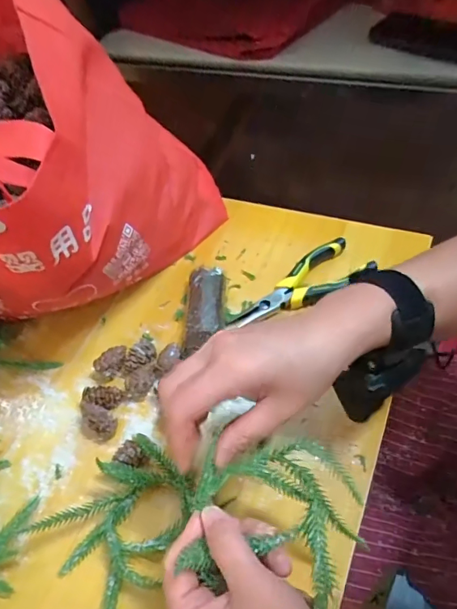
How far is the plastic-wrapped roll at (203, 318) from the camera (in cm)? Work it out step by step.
Edge pixels: (200, 267), (191, 354)
True size: about 8.6 cm
Size in the image = sqrt((200 - 191)^2 + (354 - 267)^2) = 87 px
Focal length: about 450 px
Distance = focal length * true size / size in the image = 450 * 8.6 / 87 = 44.5 cm
